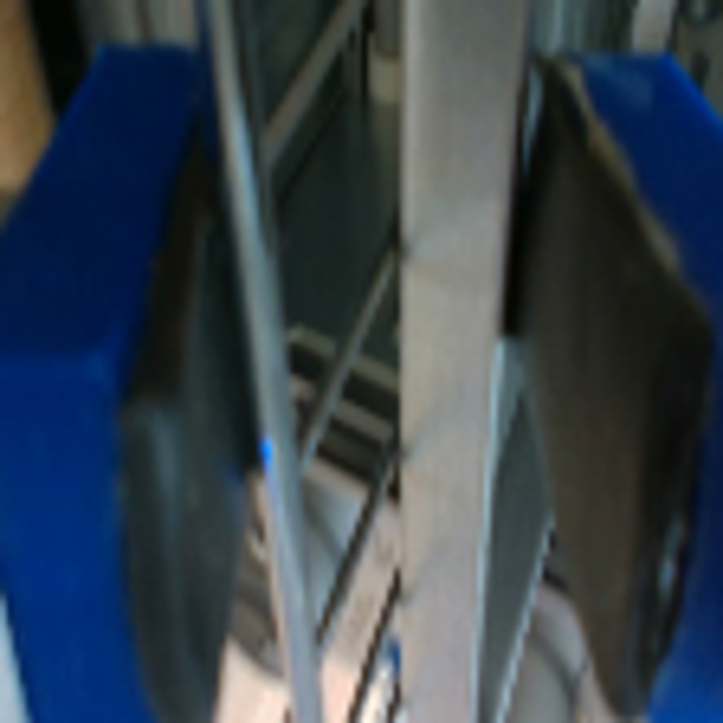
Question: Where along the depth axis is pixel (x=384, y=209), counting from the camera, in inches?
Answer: Roughly 9.7 inches from the viewpoint.

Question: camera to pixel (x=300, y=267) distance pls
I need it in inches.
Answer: It's about 9.4 inches away.

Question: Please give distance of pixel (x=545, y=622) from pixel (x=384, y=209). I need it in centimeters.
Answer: My estimate is 10.6 centimeters.

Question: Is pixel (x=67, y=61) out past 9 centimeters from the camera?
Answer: Yes.

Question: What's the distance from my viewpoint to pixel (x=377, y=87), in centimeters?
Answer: Its depth is about 26.8 centimeters.

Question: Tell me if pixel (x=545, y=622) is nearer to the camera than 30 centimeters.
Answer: Yes.

